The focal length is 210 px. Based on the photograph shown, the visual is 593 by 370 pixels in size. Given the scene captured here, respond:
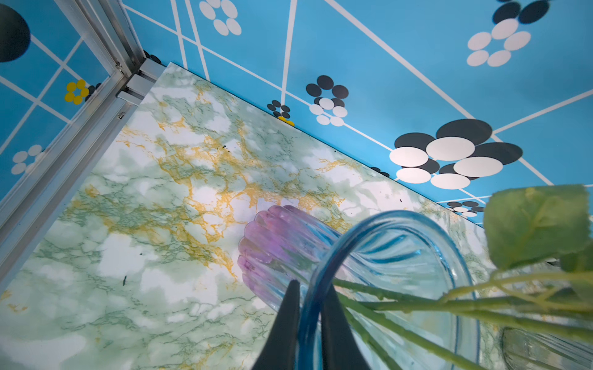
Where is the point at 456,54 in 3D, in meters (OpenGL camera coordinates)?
(0.131, 0.098, -0.181)

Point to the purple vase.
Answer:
(275,237)

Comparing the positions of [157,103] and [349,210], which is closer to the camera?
[157,103]

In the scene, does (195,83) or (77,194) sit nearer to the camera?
(77,194)

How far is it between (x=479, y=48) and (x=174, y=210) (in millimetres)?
348

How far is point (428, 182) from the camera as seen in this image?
1.233 feet

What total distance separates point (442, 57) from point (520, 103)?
9.7cm

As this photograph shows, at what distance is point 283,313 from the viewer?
6.8cm

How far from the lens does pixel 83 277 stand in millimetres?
214

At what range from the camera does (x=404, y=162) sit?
0.345 meters

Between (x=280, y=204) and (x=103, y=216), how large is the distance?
0.203 m

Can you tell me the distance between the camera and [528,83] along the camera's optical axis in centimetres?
18.5

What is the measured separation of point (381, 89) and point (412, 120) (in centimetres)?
6.1

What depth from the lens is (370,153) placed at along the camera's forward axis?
13.74 inches

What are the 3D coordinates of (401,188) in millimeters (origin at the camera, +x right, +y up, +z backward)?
(184, -26, -402)

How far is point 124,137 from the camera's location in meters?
0.254

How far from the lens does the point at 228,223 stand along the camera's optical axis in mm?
275

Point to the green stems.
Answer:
[417,304]

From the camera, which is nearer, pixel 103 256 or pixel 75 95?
pixel 103 256
